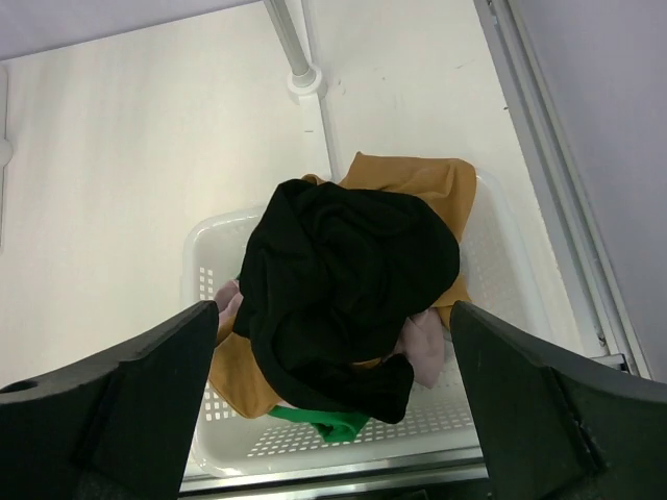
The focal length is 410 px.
1. What's the camera depth reading for the basket @ <204, 245>?
(A) 990 mm
(B) 454 mm
B
2. Is it the black garment @ <343, 281> or point <379, 179> that's closer to the camera?
(A) the black garment @ <343, 281>
(B) point <379, 179>
A
3. Estimate the distance that separates the basket @ <204, 245> and the black garment @ <343, 281>.
(A) 97 mm
(B) 136 mm
(C) 192 mm
(D) 69 mm
C
4. distance camera point <466, 101>
(A) 979 mm
(B) 581 mm
(C) 345 mm
B
5. Between point <40, 168> and point <573, 46>, which is at greater depth?
(A) point <573, 46>
(B) point <40, 168>
B
6. Please estimate how far point <262, 167> lies from point <466, 101>.
(A) 155 mm
(B) 308 mm
B
7. Quick check: how far is point <573, 46> from point <525, 152>?
(A) 207 mm
(B) 292 mm
(C) 412 mm
(D) 147 mm
D
